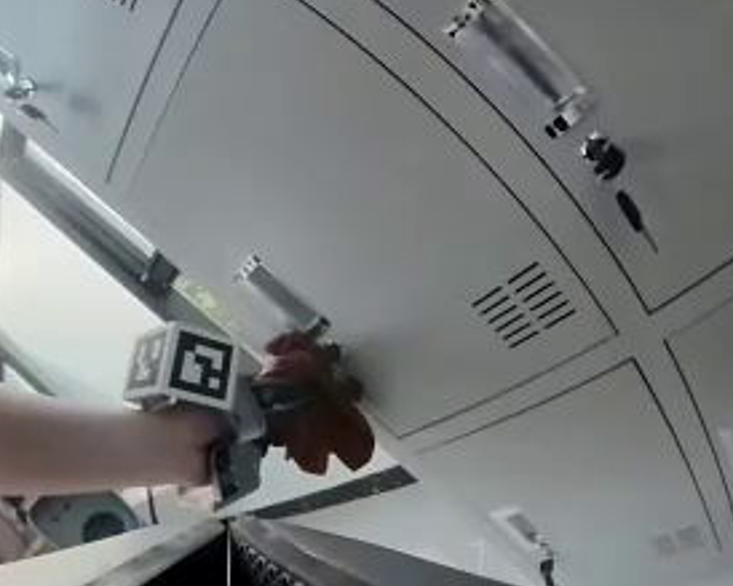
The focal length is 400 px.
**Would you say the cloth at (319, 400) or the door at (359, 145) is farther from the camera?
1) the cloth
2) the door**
1) the cloth

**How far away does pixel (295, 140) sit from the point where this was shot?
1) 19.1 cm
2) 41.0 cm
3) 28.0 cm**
3) 28.0 cm

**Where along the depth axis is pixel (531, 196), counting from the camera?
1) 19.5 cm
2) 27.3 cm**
2) 27.3 cm

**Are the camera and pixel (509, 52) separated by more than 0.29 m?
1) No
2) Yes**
1) No

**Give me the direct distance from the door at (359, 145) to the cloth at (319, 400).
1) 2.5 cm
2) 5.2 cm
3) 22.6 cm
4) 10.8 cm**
3) 22.6 cm

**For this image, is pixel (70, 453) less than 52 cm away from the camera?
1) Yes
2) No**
1) Yes

